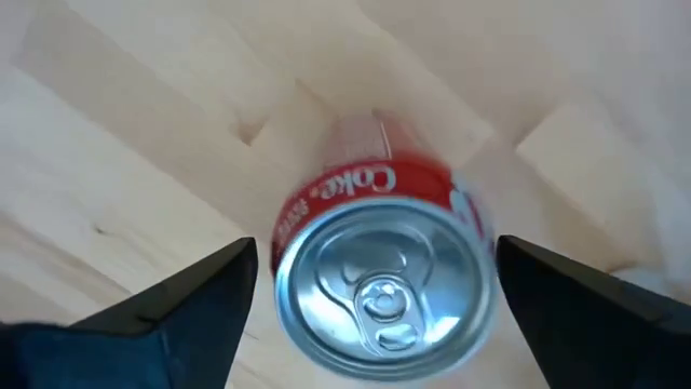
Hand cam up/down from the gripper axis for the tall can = Up.
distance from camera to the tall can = 3 in.
